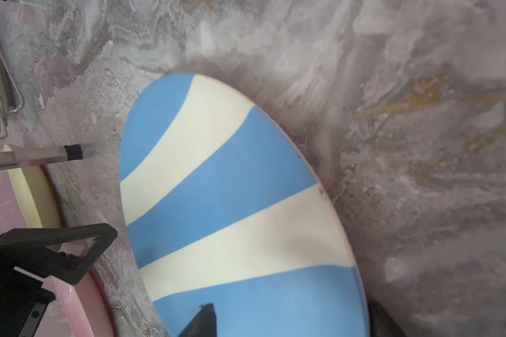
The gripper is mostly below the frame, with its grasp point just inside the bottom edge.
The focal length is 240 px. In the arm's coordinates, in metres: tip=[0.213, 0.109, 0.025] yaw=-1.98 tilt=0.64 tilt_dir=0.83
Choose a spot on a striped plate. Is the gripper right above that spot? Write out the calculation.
Striped plate: pixel (236, 233)
Going straight down, the gripper lands at: (305, 299)
Offset right in the picture: about -0.041 m
Offset up in the picture: about 0.017 m
Picture right, in the arm's axes = (cos(yaw), sin(yaw)) = (cos(-1.98), sin(-1.98)) = (-0.398, -0.917)
Picture up, in the arm's axes = (-sin(yaw), cos(yaw)) = (0.917, -0.398)
Move = offset right * picture right + offset up * picture up = -0.041 * (-0.398, -0.917) + 0.017 * (0.917, -0.398) = (0.032, 0.031) m
Target = tip + move = (0.213, 0.109) + (0.032, 0.031) = (0.245, 0.140) m
Length of the move = sqrt(0.032^2 + 0.031^2) = 0.045 m
Lined up (within 0.02 m)? 0.045 >= 0.02, so no
